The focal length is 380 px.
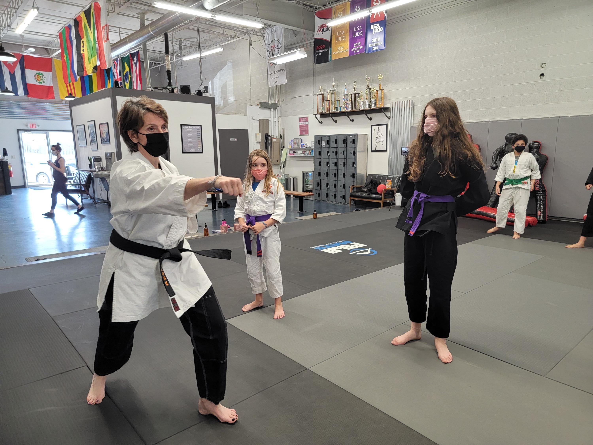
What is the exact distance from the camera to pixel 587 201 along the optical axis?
23.1ft

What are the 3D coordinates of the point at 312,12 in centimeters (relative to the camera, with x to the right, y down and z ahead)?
(46, -602, 1095)

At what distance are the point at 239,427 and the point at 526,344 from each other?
2.05 m

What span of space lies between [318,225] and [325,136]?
4.79 meters

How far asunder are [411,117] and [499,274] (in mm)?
6264

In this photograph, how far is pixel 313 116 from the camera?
11891 millimetres

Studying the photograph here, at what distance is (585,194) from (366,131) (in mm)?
5377

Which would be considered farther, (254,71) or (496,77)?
(254,71)

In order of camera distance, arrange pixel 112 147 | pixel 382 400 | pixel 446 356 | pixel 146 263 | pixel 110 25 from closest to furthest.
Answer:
pixel 146 263 → pixel 382 400 → pixel 446 356 → pixel 112 147 → pixel 110 25

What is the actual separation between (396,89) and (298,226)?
5112 mm

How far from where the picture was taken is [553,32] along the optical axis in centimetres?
713

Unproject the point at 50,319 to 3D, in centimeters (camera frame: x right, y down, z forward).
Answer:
(-200, 79, 311)

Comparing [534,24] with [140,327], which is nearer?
[140,327]

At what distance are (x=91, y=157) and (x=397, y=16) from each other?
8.37 meters

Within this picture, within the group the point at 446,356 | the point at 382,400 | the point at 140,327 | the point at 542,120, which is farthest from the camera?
the point at 542,120

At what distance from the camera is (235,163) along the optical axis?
1128 cm

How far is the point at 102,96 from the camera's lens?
8383 millimetres

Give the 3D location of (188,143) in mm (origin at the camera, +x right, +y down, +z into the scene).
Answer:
(-2527, -1863, 8945)

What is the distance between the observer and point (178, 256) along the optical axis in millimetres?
1708

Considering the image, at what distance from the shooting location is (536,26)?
7.32m

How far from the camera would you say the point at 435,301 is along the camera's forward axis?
2.41 m

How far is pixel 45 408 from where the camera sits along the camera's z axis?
6.65 ft
